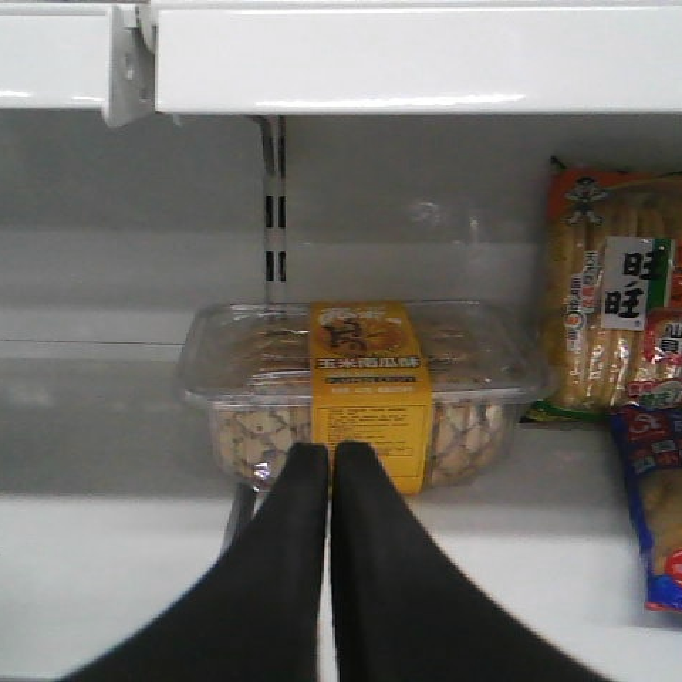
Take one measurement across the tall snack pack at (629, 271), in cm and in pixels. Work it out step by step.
True size ≈ 18.3 cm
Edge pixels: (617, 407), (638, 172)
Size in the image = √((638 - 617)² + (407 - 172)²) = 236 px
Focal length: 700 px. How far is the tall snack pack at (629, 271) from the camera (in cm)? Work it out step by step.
Distance = focal length · true size / size in the image = 700 · 18.3 / 236 = 54.3 cm
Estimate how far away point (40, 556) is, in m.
0.428
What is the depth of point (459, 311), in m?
0.550
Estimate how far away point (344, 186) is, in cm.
59.4
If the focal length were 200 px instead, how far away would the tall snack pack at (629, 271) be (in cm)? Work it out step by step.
Distance = focal length · true size / size in the image = 200 · 18.3 / 236 = 15.5 cm
